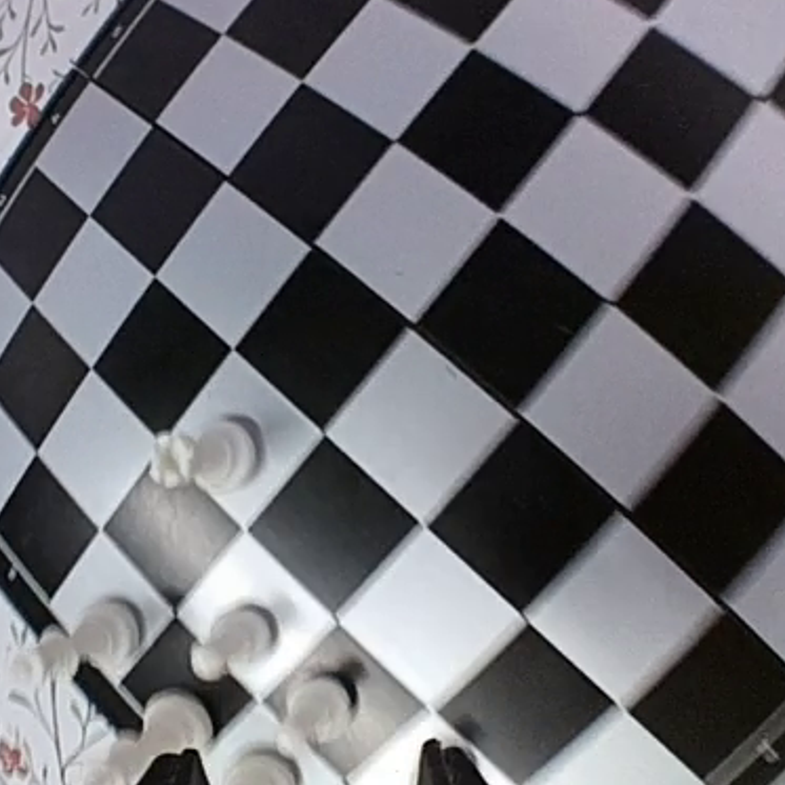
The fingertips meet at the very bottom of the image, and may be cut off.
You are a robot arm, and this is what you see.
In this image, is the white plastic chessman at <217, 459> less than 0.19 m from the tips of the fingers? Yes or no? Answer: Yes.
